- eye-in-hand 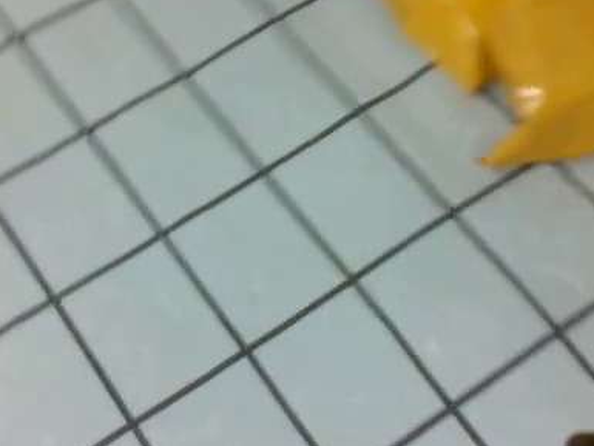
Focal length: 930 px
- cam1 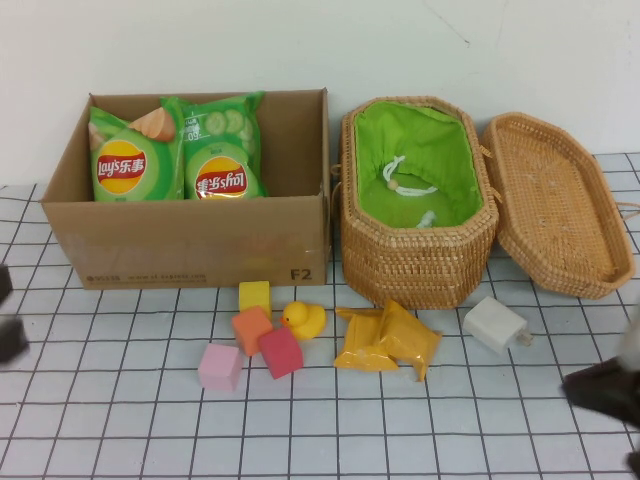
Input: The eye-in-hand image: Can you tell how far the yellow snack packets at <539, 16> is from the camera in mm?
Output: 289
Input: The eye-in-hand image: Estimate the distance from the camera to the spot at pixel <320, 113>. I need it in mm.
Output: 321
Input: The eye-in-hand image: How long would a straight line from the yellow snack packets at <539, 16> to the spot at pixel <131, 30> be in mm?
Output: 141
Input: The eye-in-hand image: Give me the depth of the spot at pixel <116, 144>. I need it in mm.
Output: 316
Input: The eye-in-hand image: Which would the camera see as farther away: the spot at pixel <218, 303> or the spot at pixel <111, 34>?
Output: spot at pixel <111, 34>
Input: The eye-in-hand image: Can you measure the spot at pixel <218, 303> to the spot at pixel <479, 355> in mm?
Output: 80
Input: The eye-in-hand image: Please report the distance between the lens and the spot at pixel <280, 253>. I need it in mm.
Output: 296
